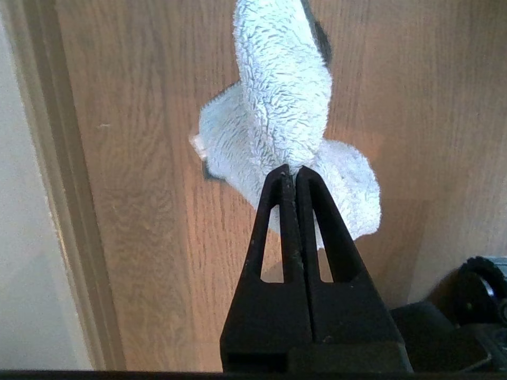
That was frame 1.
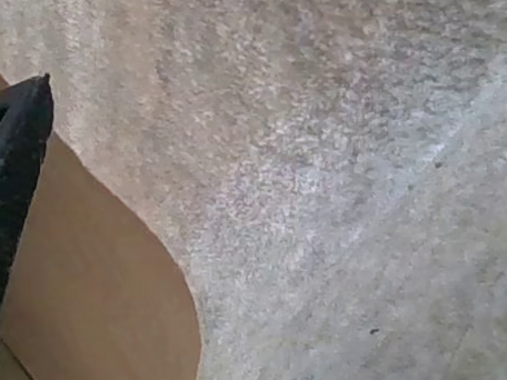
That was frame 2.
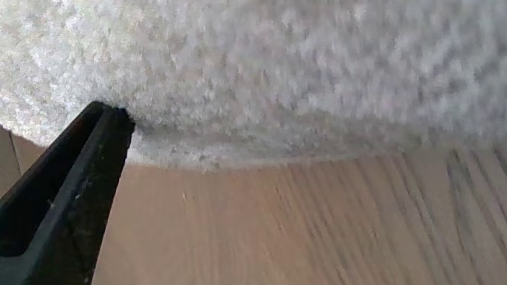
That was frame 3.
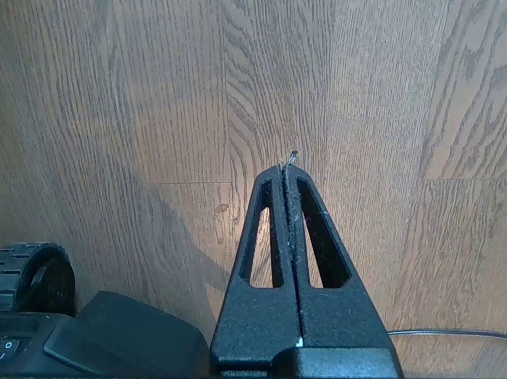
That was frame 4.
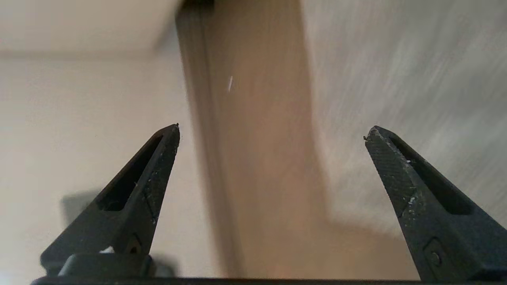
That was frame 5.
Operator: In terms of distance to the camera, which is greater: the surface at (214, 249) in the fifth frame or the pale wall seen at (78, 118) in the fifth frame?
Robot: It's the surface at (214, 249) in the fifth frame.
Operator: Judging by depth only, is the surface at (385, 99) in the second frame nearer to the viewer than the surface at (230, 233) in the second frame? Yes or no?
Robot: Yes.
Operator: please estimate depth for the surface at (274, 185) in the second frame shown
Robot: Somewhere near 233 millimetres.
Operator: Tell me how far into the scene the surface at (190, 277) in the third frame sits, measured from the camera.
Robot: The camera is 285 millimetres from the surface at (190, 277) in the third frame.
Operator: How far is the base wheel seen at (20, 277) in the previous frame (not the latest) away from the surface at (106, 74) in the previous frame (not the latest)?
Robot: The distance is about 265 millimetres.
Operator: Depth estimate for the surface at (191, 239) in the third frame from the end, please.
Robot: 280 millimetres, roughly.
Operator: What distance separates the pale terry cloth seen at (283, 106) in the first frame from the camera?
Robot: Roughly 124 millimetres.
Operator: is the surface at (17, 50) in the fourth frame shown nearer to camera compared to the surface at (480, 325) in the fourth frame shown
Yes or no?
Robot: Yes.
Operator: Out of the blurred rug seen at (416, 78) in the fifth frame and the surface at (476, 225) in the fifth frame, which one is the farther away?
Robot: My answer is the blurred rug seen at (416, 78) in the fifth frame.
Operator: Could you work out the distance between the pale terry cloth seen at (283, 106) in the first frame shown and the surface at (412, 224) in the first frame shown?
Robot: That's roughly 456 millimetres.
